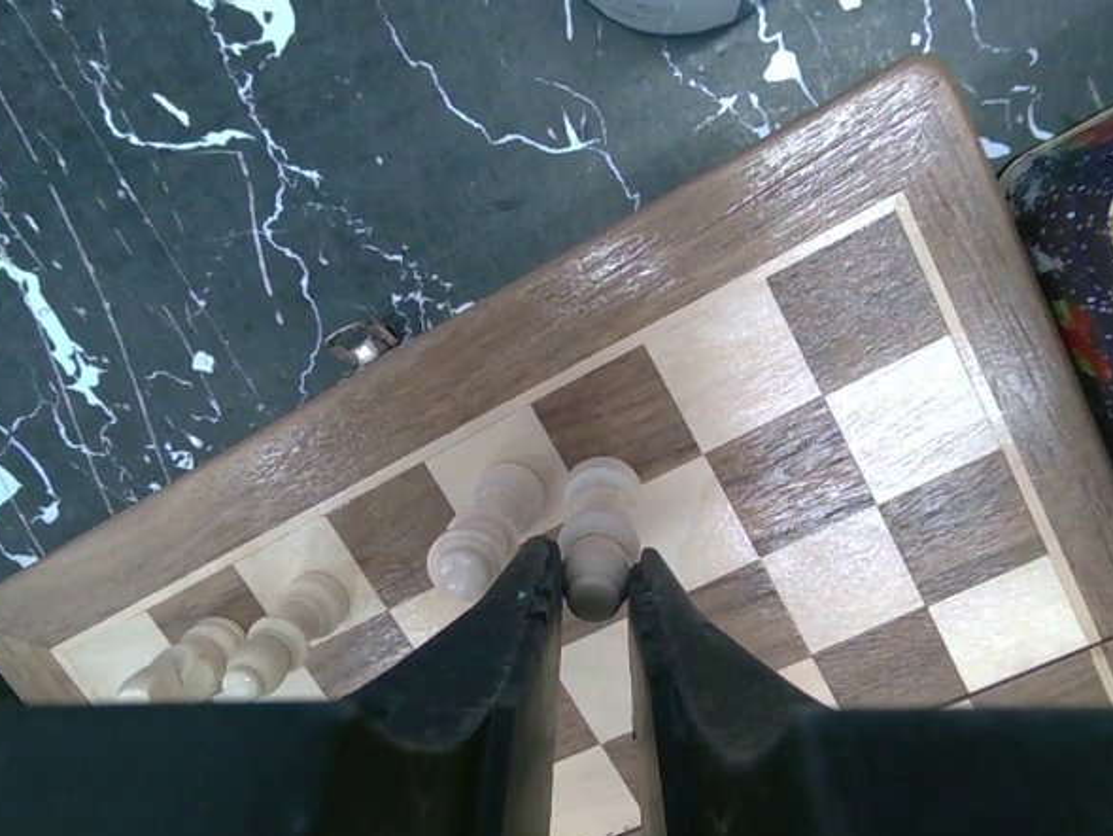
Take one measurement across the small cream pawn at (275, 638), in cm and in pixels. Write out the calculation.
Actual size ≈ 1.5 cm
Opposite edges: (256, 620), (303, 664)
Apparent size = √((303 − 256)² + (664 − 620)²) = 64 px
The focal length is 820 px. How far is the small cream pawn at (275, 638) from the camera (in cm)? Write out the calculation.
Depth = focal length × actual size / apparent size = 820 × 1.5 / 64 = 19.2 cm
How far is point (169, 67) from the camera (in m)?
0.202
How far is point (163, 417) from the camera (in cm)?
22.9
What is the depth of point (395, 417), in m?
0.198
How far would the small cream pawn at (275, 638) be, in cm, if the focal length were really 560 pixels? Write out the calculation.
Depth = focal length × actual size / apparent size = 560 × 1.5 / 64 = 13.1 cm
